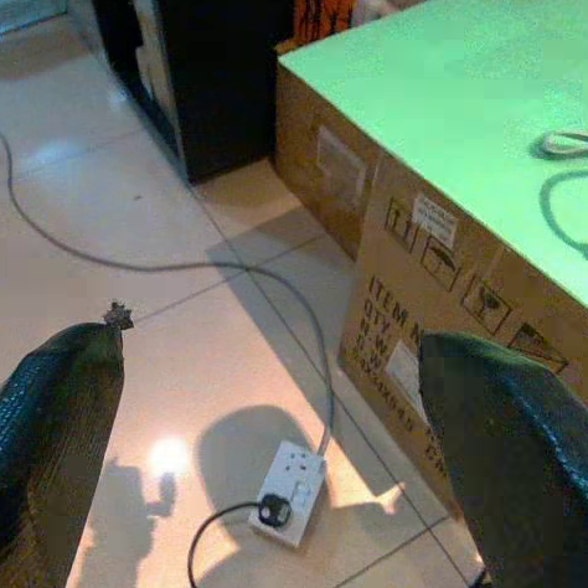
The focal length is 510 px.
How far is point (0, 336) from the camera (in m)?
0.902
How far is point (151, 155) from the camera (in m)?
1.152
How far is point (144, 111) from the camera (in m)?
1.131
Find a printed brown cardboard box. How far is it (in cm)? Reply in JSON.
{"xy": [433, 269], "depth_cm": 51.7}
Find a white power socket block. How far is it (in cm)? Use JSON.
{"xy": [295, 476], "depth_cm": 73.2}
